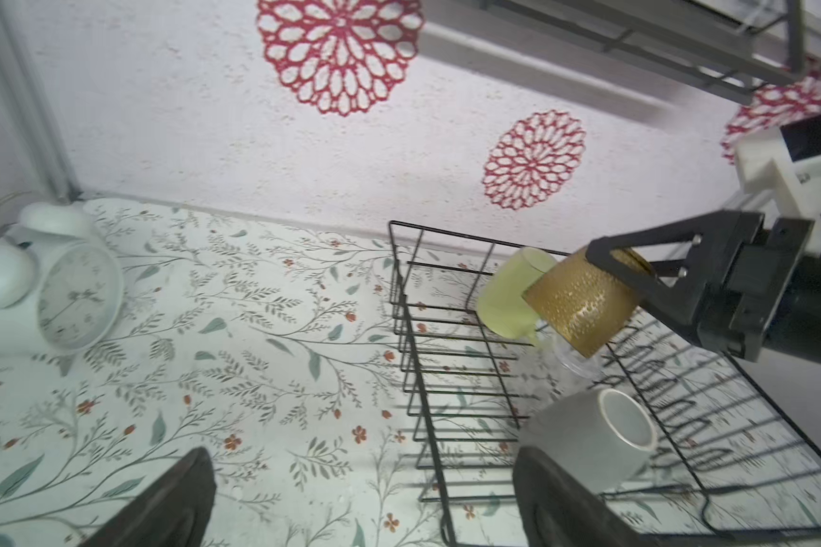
[request] From the camera's view, which side of the white alarm clock should I push, right or left, to slide it away from the amber tumbler?
[reply] right
[request] If the white alarm clock and the amber tumbler swapped places, on which side of the white alarm clock would the amber tumbler then be in the image, left or right?
[reply] left
